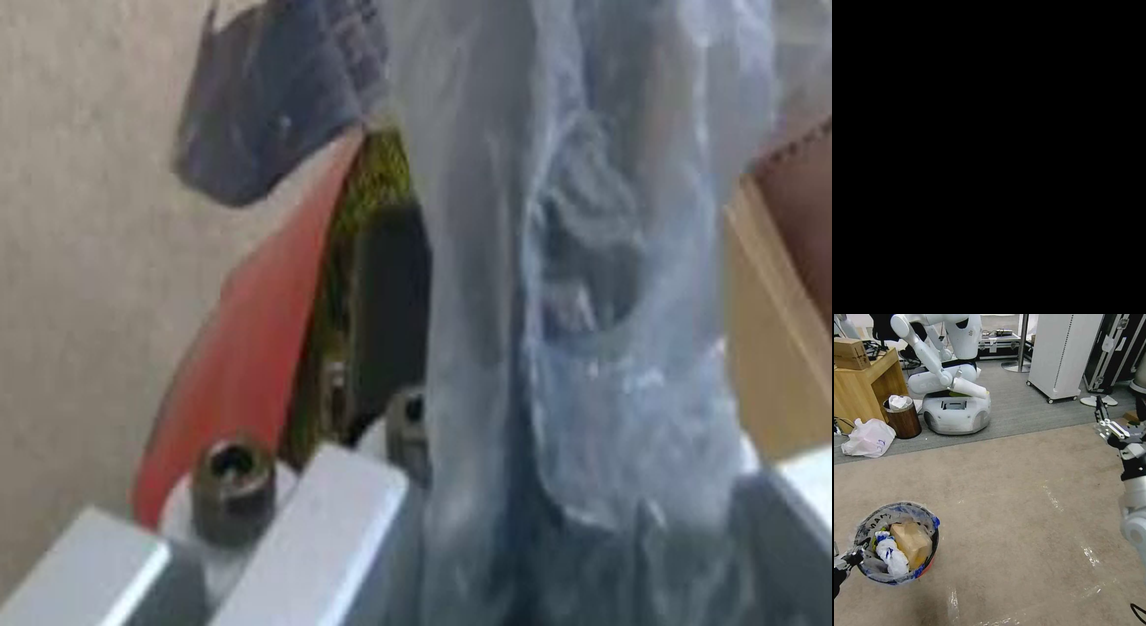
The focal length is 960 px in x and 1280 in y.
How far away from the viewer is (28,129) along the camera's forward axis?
47.6 cm

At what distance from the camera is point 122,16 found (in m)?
0.52

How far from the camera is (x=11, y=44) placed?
0.48 meters

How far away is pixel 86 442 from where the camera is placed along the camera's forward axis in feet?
1.46

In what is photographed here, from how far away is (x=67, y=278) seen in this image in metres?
0.46

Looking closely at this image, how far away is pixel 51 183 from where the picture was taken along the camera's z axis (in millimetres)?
473
